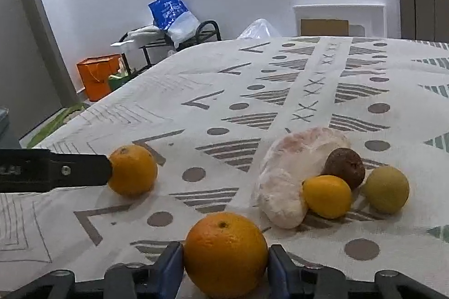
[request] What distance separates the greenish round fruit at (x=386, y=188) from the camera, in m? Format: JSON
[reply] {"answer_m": 0.175}
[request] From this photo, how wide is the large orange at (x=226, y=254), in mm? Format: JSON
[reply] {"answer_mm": 36}
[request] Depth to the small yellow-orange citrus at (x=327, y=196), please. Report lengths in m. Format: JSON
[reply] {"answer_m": 0.184}
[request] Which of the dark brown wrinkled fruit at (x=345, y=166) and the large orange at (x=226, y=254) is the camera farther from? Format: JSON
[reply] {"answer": "dark brown wrinkled fruit"}
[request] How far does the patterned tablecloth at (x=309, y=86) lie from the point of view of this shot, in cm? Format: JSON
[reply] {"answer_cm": 31.8}
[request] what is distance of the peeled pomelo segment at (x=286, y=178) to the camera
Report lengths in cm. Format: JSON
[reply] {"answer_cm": 20.5}
